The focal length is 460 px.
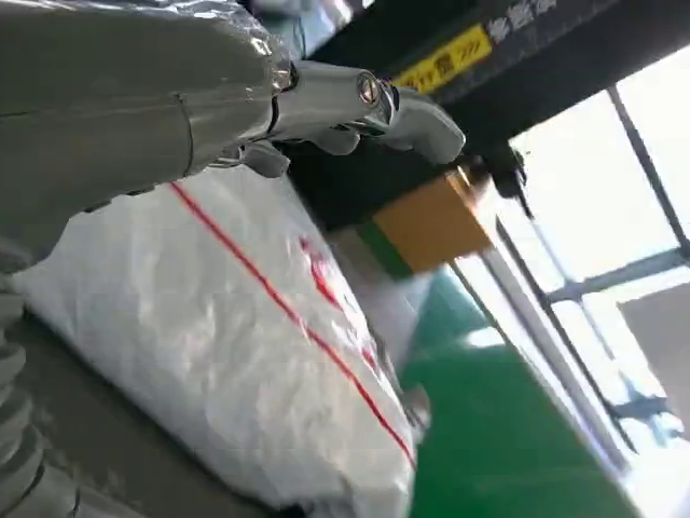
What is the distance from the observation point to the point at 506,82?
348 mm

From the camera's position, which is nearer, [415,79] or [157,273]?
[157,273]

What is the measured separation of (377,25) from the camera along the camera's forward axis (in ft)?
1.19

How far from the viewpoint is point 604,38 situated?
31.2cm

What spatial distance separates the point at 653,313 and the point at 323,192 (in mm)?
2398

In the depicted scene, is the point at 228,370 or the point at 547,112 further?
the point at 547,112

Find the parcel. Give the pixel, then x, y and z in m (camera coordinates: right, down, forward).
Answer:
[239,355], at (-0.054, 0.050, 0.239)

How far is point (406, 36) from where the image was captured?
1.178 ft

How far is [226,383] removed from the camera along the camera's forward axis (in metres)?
0.24

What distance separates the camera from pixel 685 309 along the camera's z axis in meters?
2.19

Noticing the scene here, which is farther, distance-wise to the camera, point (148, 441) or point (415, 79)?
point (415, 79)

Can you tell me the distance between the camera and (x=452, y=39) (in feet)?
1.14

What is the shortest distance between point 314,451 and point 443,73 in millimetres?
289

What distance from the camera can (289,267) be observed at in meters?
0.27

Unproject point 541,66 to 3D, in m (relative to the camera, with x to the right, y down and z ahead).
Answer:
(0.143, -0.140, 0.334)

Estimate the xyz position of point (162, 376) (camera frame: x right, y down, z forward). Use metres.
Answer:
(-0.092, 0.059, 0.232)

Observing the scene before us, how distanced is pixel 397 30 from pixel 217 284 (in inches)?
9.79

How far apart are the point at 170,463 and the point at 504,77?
13.58 inches
